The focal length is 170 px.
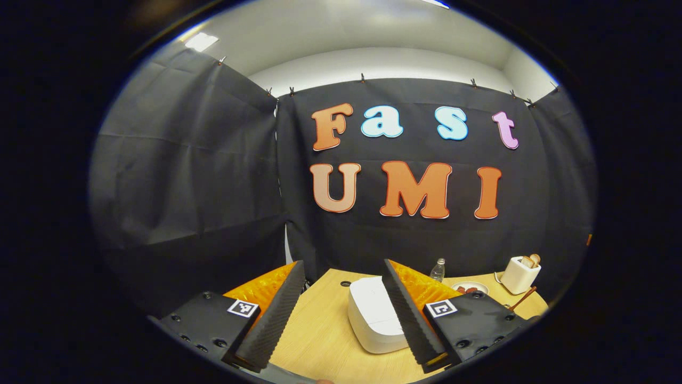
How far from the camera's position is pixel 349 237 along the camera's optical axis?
95.2cm

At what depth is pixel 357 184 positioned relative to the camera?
2.999ft

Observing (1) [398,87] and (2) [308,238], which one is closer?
(1) [398,87]

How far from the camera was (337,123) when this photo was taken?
3.115 feet

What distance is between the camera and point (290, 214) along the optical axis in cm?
111.7

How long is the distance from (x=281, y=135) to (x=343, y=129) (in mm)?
474

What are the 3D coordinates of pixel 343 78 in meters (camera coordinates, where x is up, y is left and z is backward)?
(0.946, -0.028, -0.950)

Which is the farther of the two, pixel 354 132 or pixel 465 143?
pixel 354 132

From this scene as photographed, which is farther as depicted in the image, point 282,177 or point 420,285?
point 282,177

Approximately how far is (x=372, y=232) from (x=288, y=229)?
0.576 meters

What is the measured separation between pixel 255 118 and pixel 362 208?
0.927 meters

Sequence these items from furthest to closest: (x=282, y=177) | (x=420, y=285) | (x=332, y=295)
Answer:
(x=282, y=177), (x=332, y=295), (x=420, y=285)

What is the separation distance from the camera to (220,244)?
1.996 feet

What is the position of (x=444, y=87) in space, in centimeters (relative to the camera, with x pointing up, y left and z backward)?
(72.9, -62.9, -67.9)

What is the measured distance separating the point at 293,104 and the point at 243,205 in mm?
906

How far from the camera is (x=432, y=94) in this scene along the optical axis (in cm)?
71.7

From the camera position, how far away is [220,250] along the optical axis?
1.962 ft

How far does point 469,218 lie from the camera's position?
67.8cm

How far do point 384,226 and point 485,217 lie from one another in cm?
56.9

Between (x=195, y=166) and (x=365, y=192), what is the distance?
0.852m

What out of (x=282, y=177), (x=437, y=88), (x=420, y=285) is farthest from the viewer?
(x=282, y=177)

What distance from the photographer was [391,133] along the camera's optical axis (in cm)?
82.8

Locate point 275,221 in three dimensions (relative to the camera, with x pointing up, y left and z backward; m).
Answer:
(-0.189, 0.409, -1.009)
